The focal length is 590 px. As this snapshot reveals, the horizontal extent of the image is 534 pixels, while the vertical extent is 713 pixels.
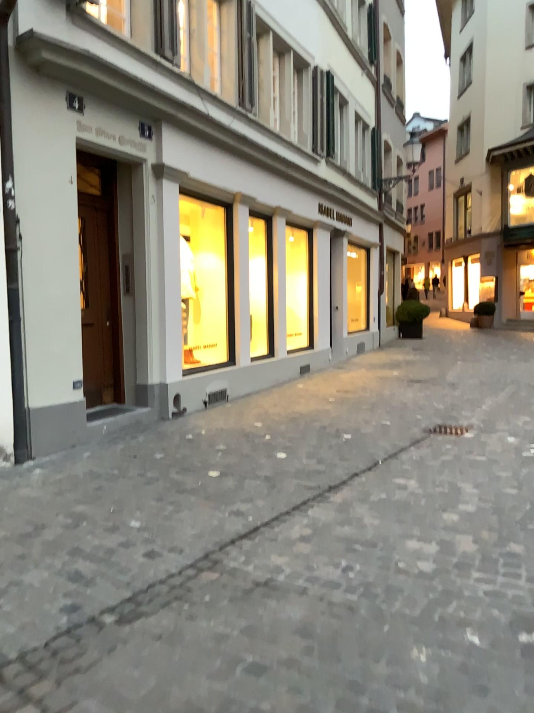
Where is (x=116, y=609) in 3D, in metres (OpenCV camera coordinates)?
(-0.65, 1.14, 2.56)

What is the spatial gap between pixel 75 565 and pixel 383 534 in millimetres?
1655

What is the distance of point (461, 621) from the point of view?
237 cm

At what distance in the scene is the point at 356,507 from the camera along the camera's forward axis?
12.3 ft

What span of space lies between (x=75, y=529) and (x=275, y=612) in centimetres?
149

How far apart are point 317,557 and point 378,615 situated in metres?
0.63

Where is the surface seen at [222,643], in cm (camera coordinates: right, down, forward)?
(-17, 114, 228)

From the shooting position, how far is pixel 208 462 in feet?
15.7

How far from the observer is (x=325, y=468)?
15.2 feet

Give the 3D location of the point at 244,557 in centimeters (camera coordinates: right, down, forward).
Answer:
(-11, 108, 306)

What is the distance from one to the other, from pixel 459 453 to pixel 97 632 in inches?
134

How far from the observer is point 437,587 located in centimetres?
265

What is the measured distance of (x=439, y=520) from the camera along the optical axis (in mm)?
3449

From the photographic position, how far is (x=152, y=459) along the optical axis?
15.9 ft

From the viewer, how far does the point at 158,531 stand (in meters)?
3.39

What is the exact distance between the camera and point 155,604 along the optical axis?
8.55ft
